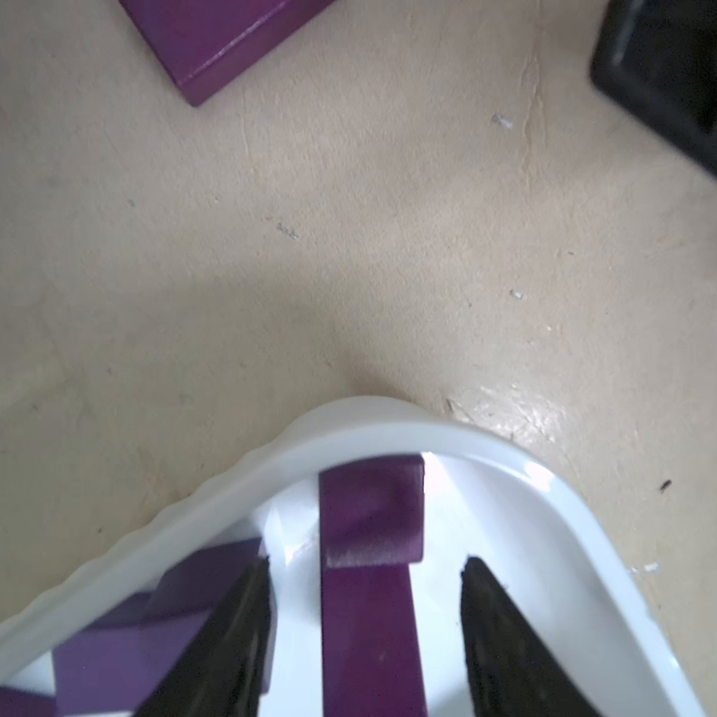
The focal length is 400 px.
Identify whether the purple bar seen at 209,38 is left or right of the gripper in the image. Left
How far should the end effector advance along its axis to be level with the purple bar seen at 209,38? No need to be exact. 6 centimetres
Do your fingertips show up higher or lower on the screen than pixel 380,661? Higher
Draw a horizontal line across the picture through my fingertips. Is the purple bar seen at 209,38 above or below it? Above
